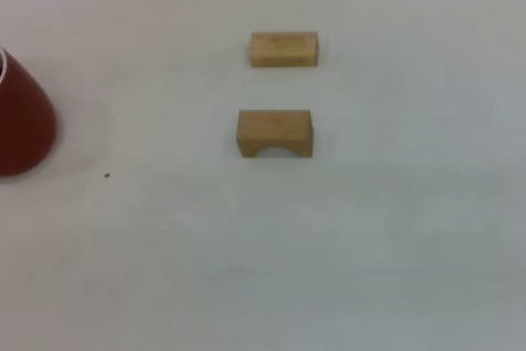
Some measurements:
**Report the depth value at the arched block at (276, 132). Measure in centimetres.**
55.4 cm or so.

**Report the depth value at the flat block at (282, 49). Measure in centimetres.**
61.6 cm or so.

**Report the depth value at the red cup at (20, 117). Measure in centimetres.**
54.2 cm or so.

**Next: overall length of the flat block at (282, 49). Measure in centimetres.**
Roughly 6.3 cm at its longest.

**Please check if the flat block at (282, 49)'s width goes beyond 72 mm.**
no

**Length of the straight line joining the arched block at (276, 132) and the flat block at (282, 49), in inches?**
Roughly 4.2 in.

